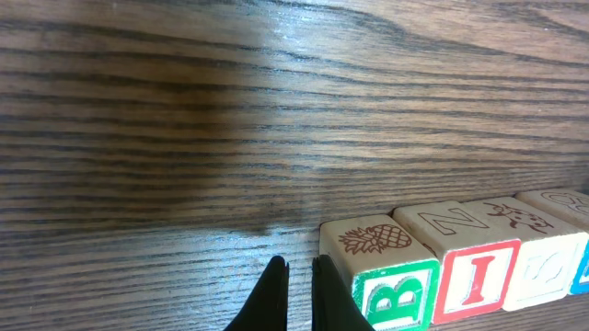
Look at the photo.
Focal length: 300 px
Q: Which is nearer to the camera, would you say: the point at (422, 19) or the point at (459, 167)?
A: The point at (422, 19)
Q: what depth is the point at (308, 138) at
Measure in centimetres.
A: 10.0 centimetres
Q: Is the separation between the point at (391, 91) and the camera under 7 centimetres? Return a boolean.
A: False
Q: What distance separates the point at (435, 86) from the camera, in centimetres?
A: 10.5 centimetres
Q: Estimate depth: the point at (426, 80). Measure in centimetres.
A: 10.4 centimetres
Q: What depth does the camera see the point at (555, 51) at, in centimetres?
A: 11.3 centimetres
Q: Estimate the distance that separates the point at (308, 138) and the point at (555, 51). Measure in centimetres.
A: 10.1 centimetres
